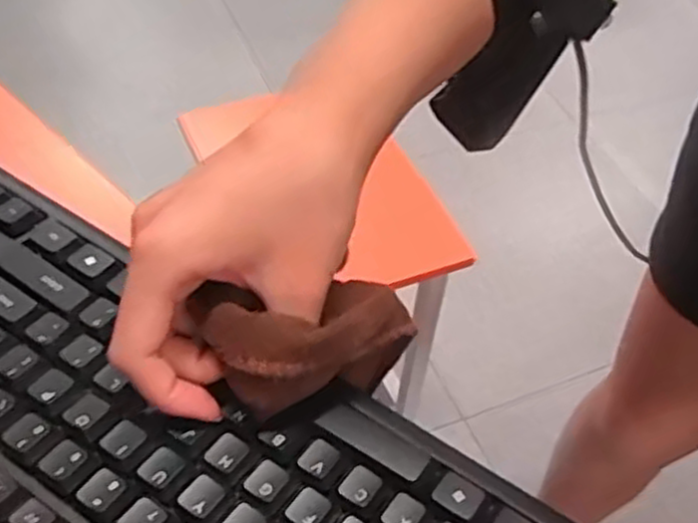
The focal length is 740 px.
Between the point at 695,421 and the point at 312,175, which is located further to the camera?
the point at 695,421

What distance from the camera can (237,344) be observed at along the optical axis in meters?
0.262

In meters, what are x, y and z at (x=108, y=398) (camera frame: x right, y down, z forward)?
(-0.091, 0.054, 0.286)

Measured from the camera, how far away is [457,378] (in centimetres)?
132.9

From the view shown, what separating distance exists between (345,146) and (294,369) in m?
0.080

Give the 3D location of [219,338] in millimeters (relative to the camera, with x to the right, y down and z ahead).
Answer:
(-45, 29, 265)

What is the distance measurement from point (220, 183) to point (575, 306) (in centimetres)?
121.4

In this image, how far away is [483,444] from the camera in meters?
1.169

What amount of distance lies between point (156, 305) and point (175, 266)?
1.5cm

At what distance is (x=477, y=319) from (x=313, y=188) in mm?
1162

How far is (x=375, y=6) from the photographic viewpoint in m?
0.284

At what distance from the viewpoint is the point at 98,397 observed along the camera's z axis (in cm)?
28.7

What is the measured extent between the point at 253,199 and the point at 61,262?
127mm

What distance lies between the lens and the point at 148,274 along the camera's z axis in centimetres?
25.1

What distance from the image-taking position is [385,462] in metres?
0.273

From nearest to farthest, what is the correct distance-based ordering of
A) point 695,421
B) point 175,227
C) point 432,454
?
point 175,227
point 432,454
point 695,421

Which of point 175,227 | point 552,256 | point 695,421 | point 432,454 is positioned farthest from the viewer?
point 552,256

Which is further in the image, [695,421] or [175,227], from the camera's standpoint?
[695,421]

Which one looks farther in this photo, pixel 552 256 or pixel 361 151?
pixel 552 256

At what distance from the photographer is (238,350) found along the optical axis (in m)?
0.261

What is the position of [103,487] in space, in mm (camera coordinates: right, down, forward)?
(-85, 80, 255)

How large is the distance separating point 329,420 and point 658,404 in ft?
1.259

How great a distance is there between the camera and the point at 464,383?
1.323m
